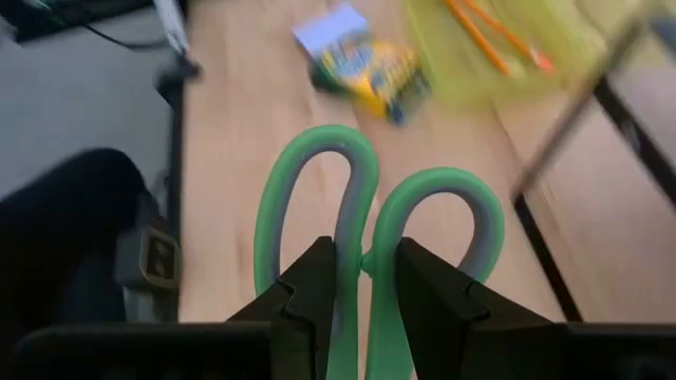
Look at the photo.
the notepad at (330, 26) distance from viewpoint: 40.3 centimeters
deeper of the pencils at (480, 41) and the surface at (555, 189): The pencils at (480, 41)
viewer distance to the crayon box at (375, 68): 36.1 centimeters
lens-to-surface at (428, 36) distance: 40.5 centimeters
depth to the surface at (671, 153): 14.7 centimeters
